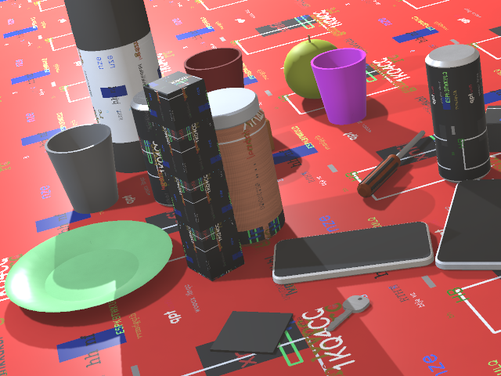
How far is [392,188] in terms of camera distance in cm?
111.6

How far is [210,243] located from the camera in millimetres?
1002

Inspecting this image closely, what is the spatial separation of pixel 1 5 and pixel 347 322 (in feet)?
4.608

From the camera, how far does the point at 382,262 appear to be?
973mm

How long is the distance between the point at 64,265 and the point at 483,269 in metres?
0.421

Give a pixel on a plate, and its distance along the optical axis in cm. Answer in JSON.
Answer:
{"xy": [88, 266], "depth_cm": 108.0}

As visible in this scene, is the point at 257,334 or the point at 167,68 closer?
the point at 257,334

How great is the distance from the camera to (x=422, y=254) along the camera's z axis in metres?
0.972

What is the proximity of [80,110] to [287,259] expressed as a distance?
1.923ft

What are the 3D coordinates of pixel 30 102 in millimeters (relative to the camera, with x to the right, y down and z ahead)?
(-320, -125, 1566)

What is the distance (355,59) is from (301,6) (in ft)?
1.520

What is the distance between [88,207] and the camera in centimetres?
119.3

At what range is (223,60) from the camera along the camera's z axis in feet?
4.437

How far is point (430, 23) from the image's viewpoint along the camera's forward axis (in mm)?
1546

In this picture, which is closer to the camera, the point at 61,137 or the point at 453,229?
the point at 453,229

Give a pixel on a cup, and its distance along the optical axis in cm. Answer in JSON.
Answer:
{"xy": [85, 166], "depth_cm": 116.3}

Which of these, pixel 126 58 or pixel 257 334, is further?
pixel 126 58

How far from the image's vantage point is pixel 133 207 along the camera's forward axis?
1.190 m

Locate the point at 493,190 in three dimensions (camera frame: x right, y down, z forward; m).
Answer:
(0.239, 0.003, 1.054)
